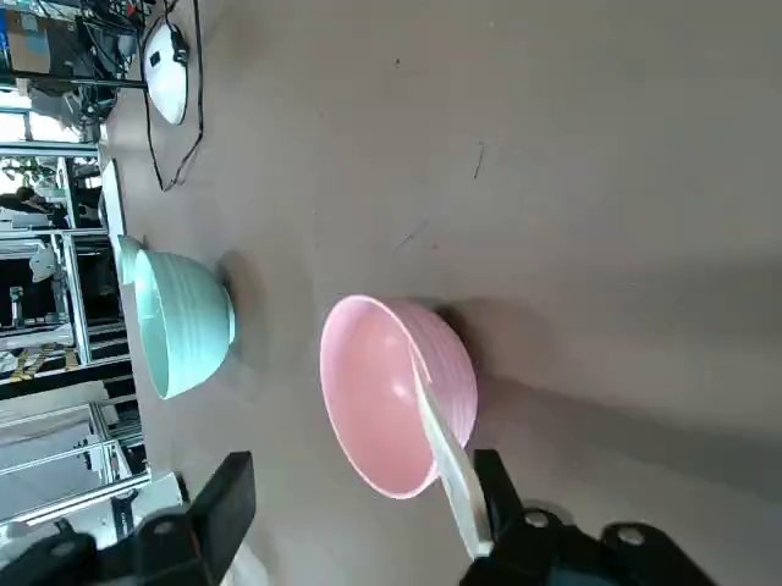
Do we move right or left to line up with the spoon located at [446, 469]?
Right
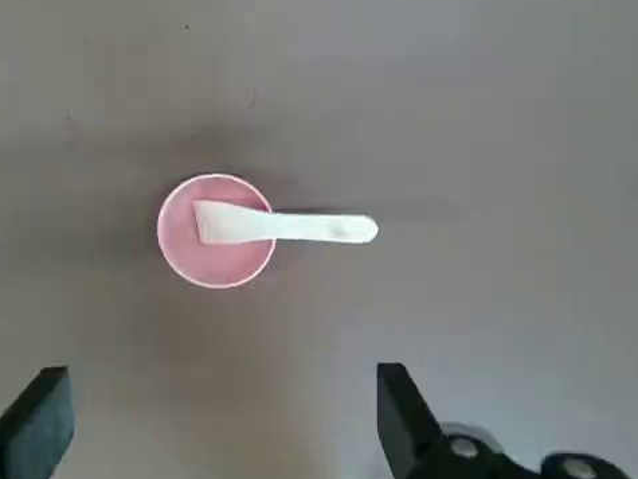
Do we move right or left to line up with the pink bowl located at [216, 263]?
Left
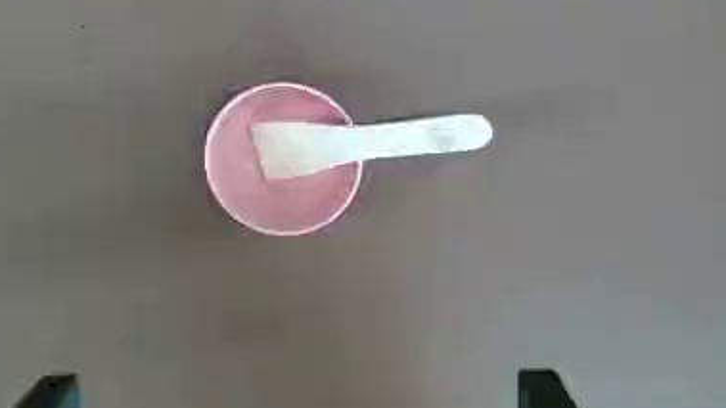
Do we move right or left to line up with the pink bowl located at [236, 190]?
Left
